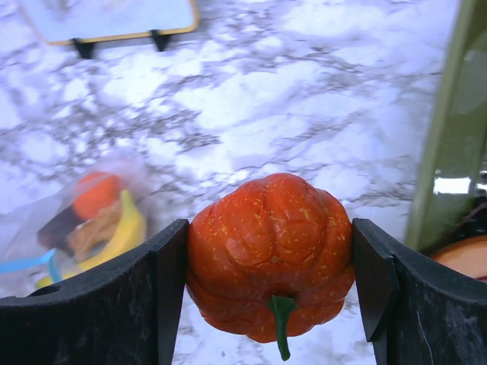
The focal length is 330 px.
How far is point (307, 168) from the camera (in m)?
0.415
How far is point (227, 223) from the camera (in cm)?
12.0
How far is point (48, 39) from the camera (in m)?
0.523
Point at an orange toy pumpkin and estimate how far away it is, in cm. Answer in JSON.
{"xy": [270, 255], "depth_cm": 11.3}
